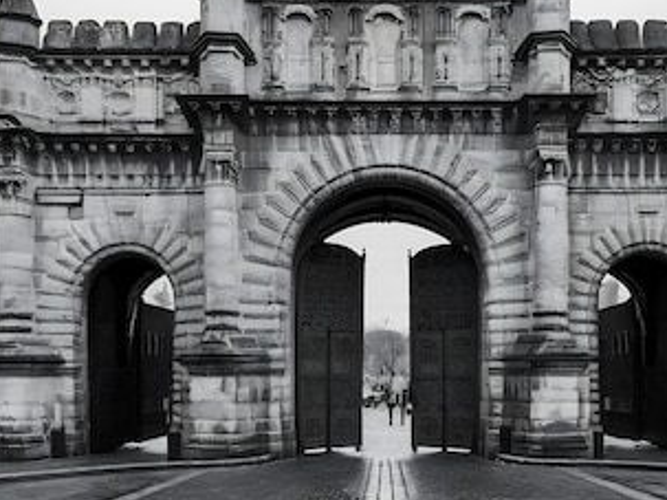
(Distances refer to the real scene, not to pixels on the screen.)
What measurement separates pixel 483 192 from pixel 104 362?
10.3m

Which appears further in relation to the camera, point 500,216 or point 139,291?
point 139,291

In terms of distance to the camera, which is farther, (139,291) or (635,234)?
(139,291)

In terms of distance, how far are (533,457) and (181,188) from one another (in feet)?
33.0

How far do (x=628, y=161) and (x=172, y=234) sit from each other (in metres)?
10.8

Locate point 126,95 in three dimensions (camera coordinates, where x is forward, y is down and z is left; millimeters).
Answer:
(25003, -3639, 4867)

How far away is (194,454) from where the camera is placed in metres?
22.8

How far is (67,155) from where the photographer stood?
81.5ft

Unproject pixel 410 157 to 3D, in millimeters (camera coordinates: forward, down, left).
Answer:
(24132, -2132, -1778)

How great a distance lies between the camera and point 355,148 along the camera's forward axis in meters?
24.2

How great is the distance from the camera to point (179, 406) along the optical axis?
2400cm

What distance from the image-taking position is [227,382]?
22919mm

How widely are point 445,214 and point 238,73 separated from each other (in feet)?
21.5

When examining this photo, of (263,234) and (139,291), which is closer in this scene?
(263,234)

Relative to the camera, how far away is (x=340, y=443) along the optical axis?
2663 centimetres

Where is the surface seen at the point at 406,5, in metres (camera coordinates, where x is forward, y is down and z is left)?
(24.33, -5.69, -1.69)

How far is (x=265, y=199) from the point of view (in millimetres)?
24304

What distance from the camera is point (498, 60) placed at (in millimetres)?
24225

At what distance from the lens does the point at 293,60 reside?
964 inches

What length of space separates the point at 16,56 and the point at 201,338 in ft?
25.5

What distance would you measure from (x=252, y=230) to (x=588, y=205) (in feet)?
25.7
